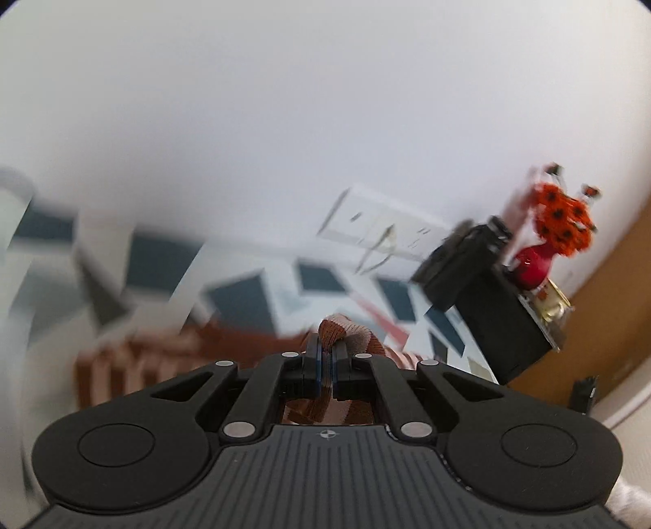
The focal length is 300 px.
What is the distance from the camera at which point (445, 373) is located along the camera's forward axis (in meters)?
0.09

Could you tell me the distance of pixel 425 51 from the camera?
1.124 ft

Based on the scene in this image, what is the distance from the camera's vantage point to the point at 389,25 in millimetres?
306

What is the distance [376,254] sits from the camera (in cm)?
57.8

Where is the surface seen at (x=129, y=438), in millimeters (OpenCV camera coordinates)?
(-44, 37, 48)

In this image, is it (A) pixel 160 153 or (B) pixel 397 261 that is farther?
(B) pixel 397 261

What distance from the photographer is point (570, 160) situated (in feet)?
1.94

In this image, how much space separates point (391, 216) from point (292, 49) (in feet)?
1.06

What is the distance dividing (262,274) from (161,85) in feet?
0.98

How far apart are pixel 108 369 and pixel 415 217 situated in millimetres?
529

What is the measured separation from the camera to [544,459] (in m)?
0.04

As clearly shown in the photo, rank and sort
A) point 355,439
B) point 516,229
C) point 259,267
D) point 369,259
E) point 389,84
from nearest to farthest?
1. point 355,439
2. point 389,84
3. point 259,267
4. point 369,259
5. point 516,229

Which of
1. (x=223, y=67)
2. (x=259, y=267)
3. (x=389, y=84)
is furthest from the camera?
(x=259, y=267)

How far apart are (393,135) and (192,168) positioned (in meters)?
0.29

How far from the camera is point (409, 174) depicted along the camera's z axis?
47.7 centimetres

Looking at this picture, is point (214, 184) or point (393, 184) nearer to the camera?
point (214, 184)

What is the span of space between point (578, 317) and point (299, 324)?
78.00 inches

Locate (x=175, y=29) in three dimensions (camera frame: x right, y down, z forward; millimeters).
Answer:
(-169, -266, 224)

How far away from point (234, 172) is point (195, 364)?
25.5 centimetres

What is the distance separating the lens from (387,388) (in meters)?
0.08

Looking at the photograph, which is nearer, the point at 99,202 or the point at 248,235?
the point at 99,202

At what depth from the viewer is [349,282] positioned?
0.55 metres

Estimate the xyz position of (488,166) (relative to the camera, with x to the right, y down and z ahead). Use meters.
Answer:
(0.319, -0.203, 0.518)
